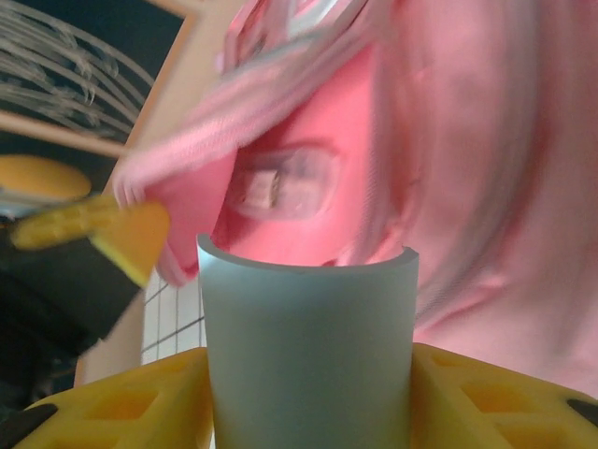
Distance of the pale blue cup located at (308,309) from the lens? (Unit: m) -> about 0.066 meters
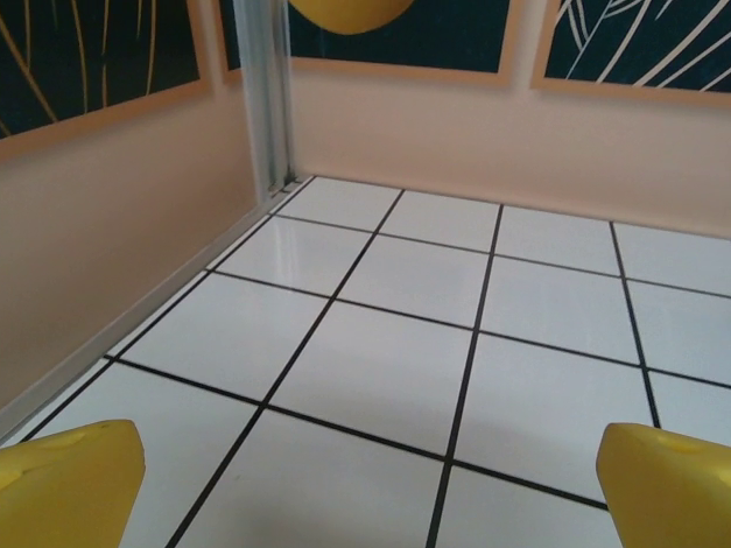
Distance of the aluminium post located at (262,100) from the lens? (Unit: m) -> about 0.482 meters
